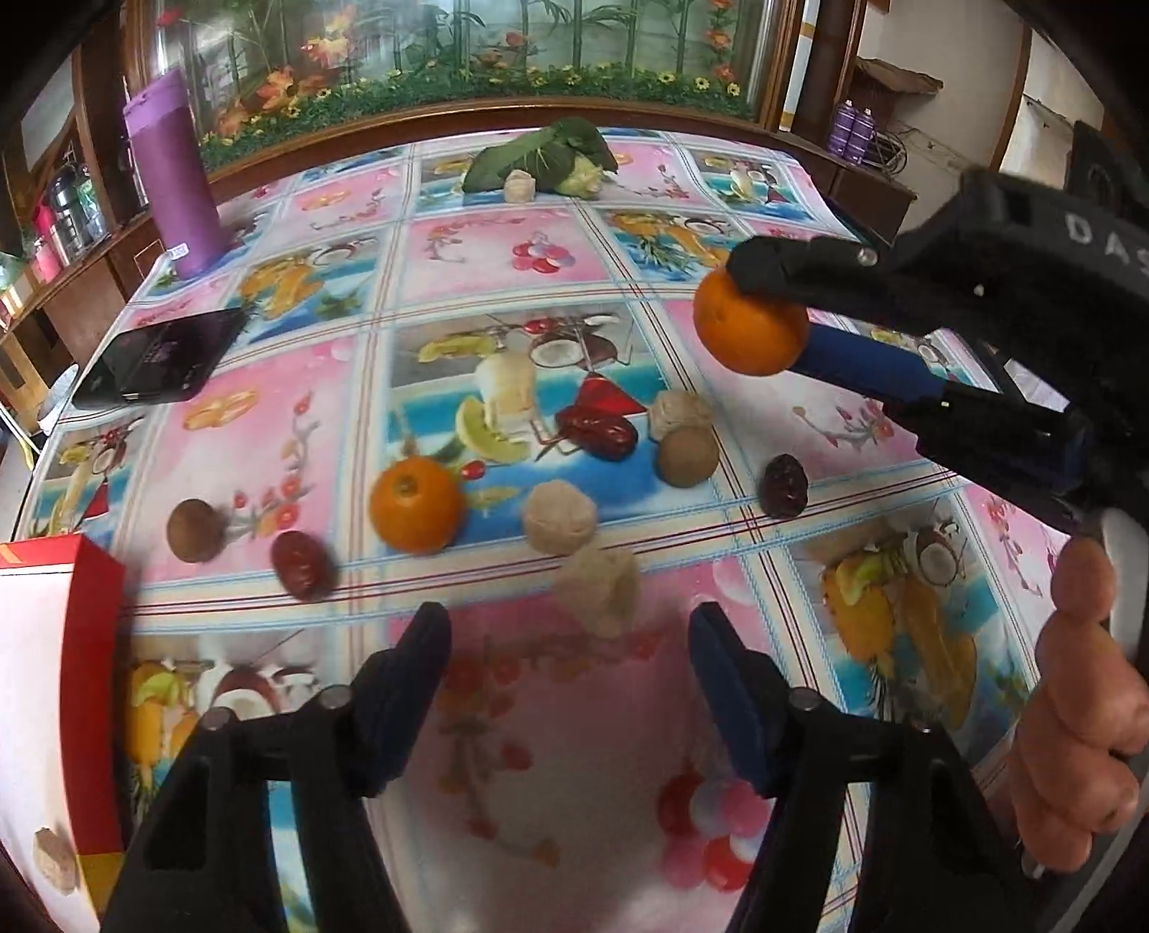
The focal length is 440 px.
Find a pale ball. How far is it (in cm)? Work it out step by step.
Position in the image: (559, 517)
Edges: (559, 480), (559, 557)
Apparent span = 557 − 480 = 77 px
Real span ≈ 2.5 cm
Depth = focal length × real span / apparent span = 440 × 2.5 / 77 = 14.3 cm
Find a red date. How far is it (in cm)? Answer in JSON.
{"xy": [301, 564], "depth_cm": 12.4}
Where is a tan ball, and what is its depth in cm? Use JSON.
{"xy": [687, 456], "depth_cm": 15.3}
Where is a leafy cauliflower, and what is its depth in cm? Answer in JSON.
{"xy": [545, 162], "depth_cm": 29.3}
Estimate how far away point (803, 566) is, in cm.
14.9
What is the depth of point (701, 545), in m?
0.15
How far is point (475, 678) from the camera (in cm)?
12.4
